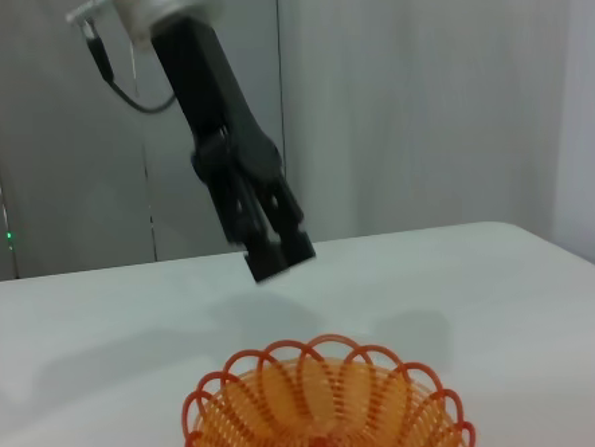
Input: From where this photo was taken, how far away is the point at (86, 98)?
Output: 71.1 in
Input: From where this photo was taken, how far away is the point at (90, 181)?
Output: 73.4 in
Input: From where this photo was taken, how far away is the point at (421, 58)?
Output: 46.6 in
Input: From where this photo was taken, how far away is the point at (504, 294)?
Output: 27.0 in
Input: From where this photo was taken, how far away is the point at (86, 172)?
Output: 73.1 in
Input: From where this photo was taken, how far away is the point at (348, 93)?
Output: 58.3 in
